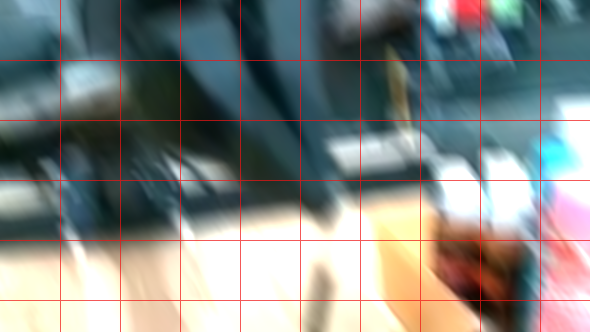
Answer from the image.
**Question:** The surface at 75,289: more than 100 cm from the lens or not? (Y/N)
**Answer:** N

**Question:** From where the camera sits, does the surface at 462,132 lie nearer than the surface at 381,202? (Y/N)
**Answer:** N

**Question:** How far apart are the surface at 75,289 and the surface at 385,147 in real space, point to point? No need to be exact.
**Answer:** 45 cm

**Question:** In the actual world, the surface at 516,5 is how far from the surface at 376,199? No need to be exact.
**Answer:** 189 cm

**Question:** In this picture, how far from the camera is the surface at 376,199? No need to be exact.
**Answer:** 76 cm

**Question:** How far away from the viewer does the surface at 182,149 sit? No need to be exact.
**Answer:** 25 cm

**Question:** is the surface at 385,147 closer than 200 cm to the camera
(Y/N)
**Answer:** Y

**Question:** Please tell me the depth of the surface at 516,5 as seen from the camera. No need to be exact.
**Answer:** 245 cm

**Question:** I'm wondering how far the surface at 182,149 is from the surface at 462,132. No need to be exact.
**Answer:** 361 cm

